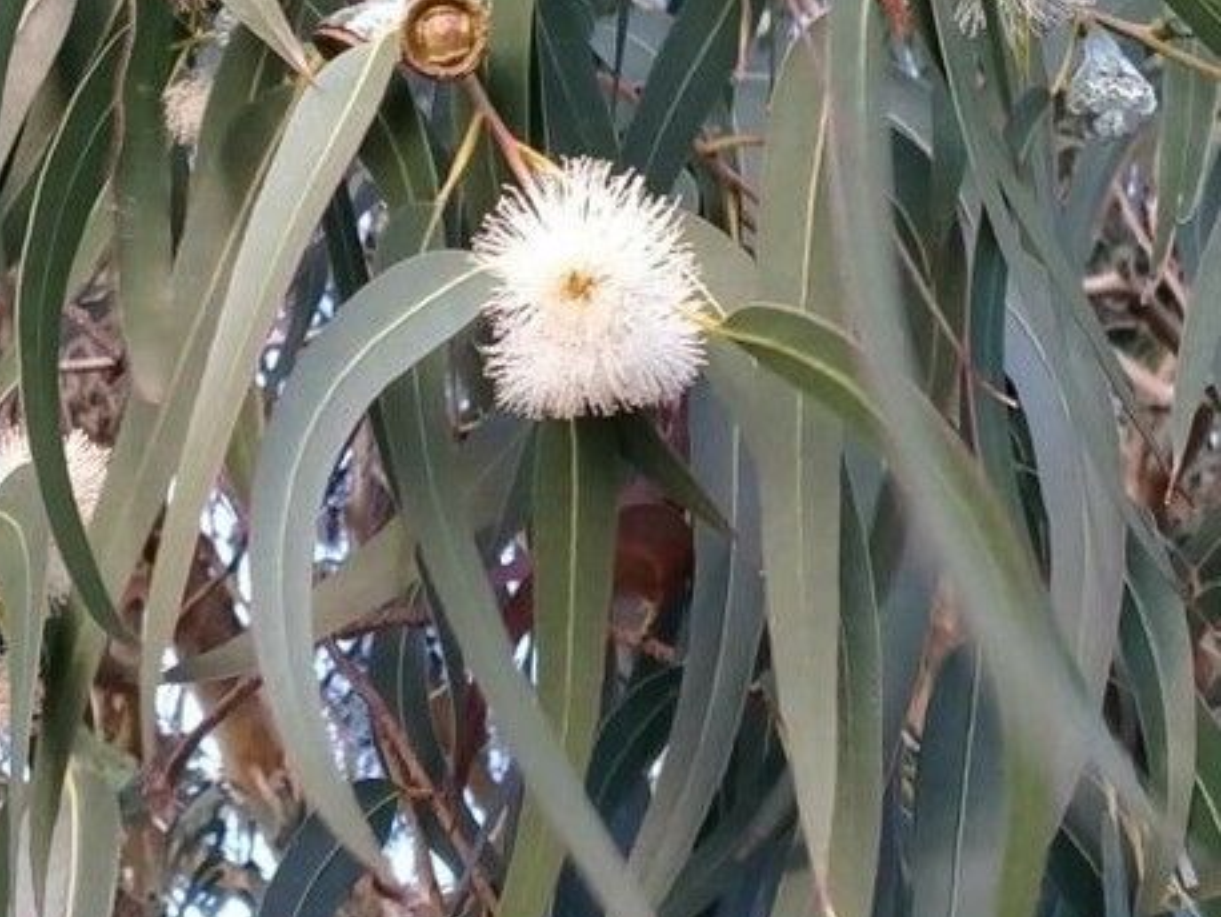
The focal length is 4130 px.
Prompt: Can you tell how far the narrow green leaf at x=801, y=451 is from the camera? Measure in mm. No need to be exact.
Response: 903 mm

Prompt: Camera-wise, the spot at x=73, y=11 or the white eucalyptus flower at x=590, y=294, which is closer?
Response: the white eucalyptus flower at x=590, y=294

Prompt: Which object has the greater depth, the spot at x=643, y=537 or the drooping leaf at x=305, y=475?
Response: the spot at x=643, y=537

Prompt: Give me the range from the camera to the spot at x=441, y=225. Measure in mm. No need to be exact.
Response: 968 mm

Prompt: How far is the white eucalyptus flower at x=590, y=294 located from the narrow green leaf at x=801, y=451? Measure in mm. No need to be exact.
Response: 65 mm

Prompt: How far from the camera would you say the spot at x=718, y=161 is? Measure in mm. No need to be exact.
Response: 1149 mm

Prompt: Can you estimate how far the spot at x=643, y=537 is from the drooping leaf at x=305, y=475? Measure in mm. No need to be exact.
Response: 254 mm

